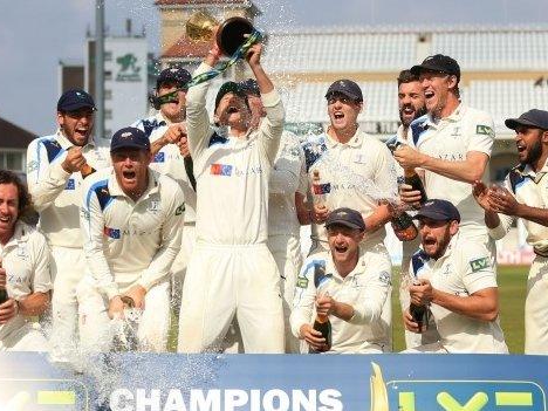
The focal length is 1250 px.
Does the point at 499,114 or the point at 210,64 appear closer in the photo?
the point at 210,64

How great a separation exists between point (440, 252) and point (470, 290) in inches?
13.3

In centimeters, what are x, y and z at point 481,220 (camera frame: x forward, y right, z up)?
(885, 146, -11)

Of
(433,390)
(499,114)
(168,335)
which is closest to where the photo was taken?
(433,390)

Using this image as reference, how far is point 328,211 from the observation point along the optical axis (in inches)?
349

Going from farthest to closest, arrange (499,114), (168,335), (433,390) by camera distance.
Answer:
(499,114) → (168,335) → (433,390)

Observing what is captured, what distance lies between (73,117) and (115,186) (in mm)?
891

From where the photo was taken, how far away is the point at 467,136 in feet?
28.8

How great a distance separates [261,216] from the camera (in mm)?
8056

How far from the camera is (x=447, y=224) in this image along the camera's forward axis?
8.18 metres

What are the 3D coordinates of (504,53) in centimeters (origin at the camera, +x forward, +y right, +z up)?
(7454, 1362, 901)

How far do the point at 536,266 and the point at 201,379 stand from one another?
333 centimetres

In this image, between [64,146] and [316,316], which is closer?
[316,316]

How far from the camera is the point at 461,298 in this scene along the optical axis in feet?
26.1

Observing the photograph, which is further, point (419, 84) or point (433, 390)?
point (419, 84)

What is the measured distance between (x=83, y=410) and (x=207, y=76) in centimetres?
226

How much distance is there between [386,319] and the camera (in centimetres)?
840

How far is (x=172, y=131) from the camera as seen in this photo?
8.52 m

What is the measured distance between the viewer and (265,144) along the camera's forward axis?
26.5 feet

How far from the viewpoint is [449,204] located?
26.9ft

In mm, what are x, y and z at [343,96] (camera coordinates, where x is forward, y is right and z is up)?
(8712, 484, 756)

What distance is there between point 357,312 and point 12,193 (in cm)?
235

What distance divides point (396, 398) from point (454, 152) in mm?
2509
